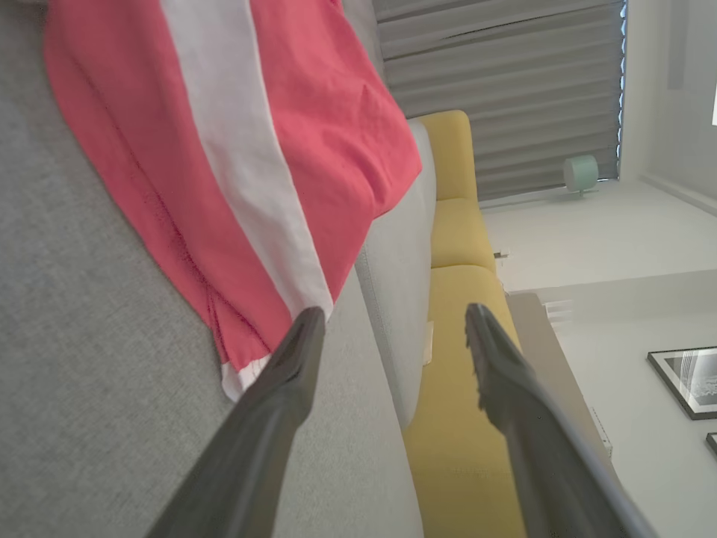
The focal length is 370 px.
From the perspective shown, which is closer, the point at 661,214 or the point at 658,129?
the point at 661,214

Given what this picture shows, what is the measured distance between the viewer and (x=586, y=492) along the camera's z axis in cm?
5.1

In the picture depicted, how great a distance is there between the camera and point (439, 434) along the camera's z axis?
89.4cm

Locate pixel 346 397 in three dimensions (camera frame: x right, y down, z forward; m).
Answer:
(-0.011, 0.120, 0.339)

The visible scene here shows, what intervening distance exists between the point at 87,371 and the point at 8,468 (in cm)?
3.5

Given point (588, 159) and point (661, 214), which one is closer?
point (661, 214)

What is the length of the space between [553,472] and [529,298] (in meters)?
2.104

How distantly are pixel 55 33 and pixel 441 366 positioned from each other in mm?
1128

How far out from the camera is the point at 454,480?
0.814 metres

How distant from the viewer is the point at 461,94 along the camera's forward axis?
3409mm

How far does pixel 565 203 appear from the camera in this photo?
3.161 m

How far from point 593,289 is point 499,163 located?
2079 mm

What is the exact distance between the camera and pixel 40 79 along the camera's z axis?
0.132 m

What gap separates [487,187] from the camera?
12.226 feet

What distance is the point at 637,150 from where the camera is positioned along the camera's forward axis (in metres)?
3.209

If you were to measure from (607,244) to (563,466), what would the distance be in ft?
8.975

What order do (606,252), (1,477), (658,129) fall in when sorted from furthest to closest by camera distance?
(658,129)
(606,252)
(1,477)

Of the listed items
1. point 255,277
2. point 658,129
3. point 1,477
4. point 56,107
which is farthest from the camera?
point 658,129

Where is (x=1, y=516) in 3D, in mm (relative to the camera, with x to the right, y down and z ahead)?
(-106, 73, 106)

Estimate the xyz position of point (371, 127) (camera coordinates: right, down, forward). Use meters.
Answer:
(0.008, -0.079, 0.207)

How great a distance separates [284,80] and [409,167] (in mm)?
98

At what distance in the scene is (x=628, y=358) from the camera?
5.507 ft

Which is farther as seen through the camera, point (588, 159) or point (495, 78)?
point (495, 78)
